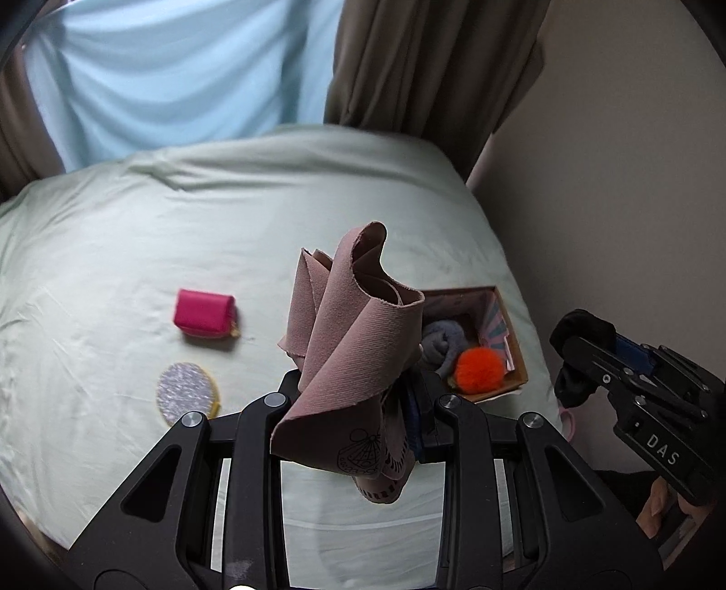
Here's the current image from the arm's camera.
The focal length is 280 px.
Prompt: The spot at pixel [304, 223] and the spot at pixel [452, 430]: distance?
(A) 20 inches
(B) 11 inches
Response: A

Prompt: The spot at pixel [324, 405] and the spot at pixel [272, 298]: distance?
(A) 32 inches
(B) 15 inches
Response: B

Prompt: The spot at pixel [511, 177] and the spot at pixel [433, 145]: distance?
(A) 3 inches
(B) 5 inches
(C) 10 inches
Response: C

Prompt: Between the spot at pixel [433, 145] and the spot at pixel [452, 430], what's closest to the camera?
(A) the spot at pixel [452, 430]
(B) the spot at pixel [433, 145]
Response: A

